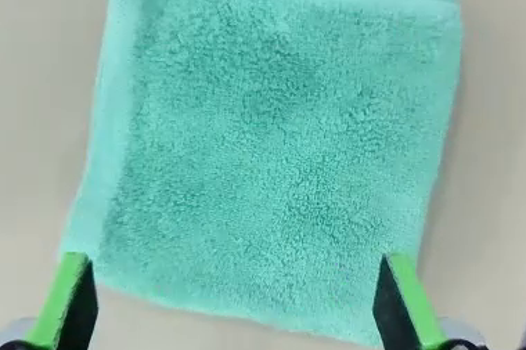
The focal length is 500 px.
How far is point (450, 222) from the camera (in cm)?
23.8
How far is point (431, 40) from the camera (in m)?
0.196
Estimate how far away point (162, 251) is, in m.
0.236
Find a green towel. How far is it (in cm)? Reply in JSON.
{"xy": [276, 83], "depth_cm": 22.3}
